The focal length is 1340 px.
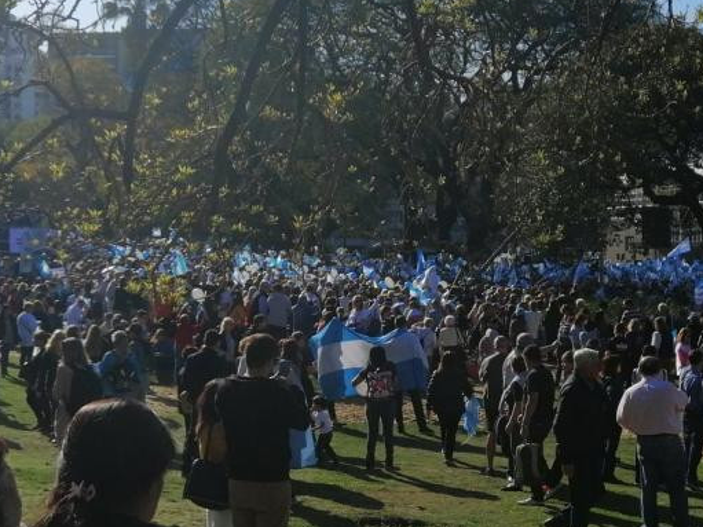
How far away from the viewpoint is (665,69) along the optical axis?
1227 cm

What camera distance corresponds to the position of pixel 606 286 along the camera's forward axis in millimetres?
38015

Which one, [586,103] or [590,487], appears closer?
[586,103]

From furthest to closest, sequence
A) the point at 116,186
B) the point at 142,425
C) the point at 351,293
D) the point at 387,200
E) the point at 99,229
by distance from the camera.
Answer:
the point at 351,293
the point at 387,200
the point at 99,229
the point at 116,186
the point at 142,425

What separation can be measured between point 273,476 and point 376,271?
77.6 ft

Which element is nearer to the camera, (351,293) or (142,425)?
(142,425)

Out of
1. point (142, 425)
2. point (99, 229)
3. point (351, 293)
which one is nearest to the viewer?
point (142, 425)

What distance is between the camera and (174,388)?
920 inches

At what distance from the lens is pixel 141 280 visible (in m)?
10.4

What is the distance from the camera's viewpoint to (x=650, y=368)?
37.3 ft

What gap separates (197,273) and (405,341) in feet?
20.9

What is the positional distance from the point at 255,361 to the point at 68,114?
208cm

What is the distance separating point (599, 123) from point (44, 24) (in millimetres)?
4055

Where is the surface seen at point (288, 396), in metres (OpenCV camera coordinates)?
(-0.35, 0.76, 7.71)

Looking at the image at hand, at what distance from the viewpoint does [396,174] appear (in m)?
10.1

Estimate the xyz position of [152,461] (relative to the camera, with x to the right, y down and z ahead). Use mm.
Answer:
(-414, 413, 2859)

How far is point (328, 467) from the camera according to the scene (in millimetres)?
16053

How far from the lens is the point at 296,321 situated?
26.5m

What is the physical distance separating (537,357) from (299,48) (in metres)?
7.48

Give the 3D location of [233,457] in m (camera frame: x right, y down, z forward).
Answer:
(-0.66, 1.08, 7.62)

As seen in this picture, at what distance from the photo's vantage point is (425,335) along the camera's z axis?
21.2 metres

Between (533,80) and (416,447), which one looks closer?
(533,80)

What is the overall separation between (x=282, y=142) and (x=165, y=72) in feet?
10.4
